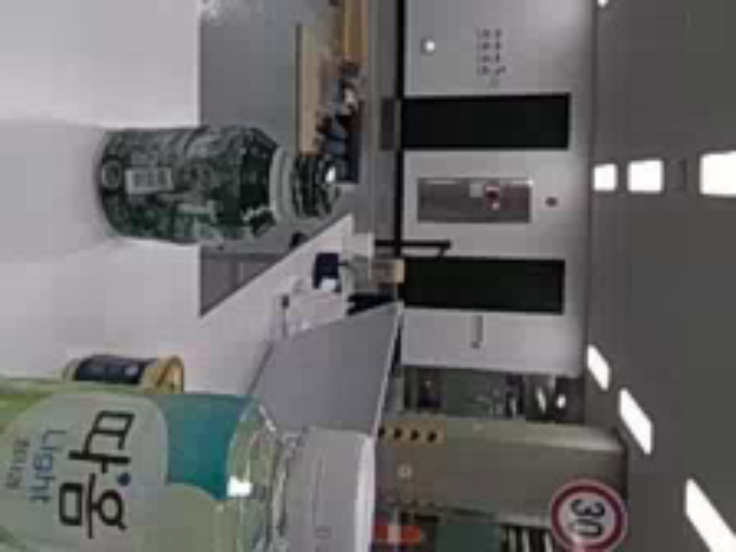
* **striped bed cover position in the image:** Striped bed cover not found.
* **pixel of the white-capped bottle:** (54,474)
